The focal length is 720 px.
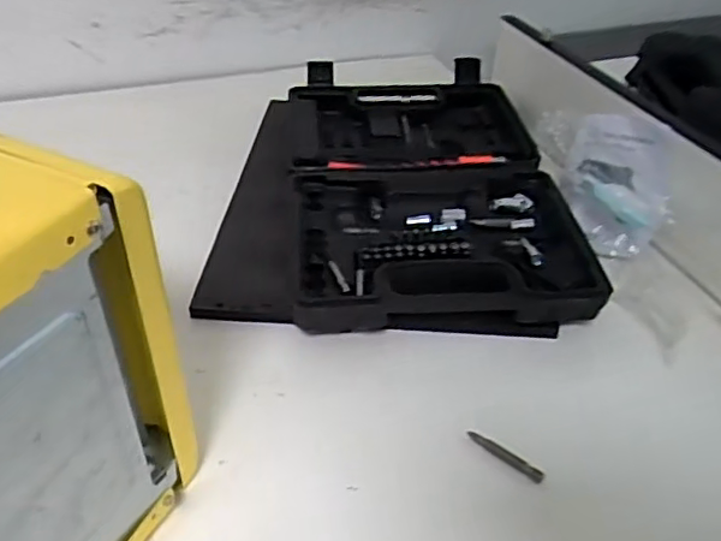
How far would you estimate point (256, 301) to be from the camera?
49.5cm

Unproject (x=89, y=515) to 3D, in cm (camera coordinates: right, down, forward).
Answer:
(-11.6, 10.5, 30.7)

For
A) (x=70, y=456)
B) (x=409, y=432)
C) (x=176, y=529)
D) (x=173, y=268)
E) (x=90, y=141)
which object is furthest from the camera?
(x=90, y=141)

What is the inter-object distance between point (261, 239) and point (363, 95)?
22.9 cm

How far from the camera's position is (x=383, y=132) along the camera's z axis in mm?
667

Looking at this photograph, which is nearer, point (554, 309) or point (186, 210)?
point (554, 309)

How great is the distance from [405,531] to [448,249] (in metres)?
0.19

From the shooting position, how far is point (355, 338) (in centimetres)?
48.1

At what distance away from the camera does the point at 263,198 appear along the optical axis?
58.6 centimetres

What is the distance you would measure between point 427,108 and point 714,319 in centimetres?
34.1

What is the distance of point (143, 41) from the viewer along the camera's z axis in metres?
0.77

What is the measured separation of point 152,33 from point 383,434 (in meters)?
0.55

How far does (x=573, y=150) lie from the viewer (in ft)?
1.94

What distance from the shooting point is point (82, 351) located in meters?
0.28

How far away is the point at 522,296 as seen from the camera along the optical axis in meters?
0.47

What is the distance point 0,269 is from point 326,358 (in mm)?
260

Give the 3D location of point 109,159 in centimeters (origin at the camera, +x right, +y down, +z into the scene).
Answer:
(-23.1, -10.2, 66.2)

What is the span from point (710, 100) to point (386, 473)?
1.515 feet

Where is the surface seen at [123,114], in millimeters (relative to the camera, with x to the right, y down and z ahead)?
(-241, -158, 728)

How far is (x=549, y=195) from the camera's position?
553 mm

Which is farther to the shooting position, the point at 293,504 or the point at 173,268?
the point at 173,268

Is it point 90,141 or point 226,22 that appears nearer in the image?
point 90,141

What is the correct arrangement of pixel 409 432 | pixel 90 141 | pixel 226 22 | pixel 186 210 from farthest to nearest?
pixel 226 22
pixel 90 141
pixel 186 210
pixel 409 432
